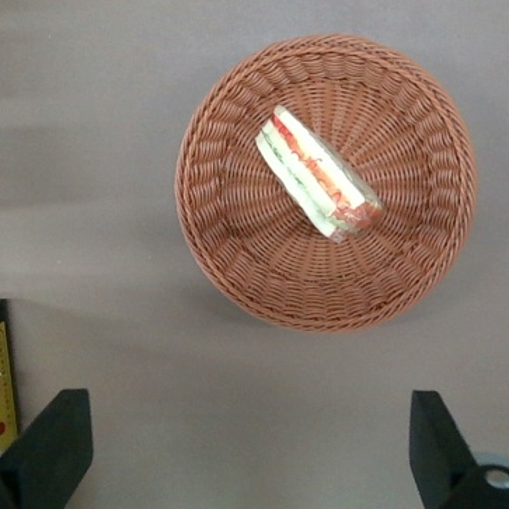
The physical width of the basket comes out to 29.0 centimetres.
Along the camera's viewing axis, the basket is 57.9 centimetres out.
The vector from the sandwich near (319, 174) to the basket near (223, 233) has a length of 14.8 centimetres.
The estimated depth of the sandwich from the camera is 48.2 centimetres.
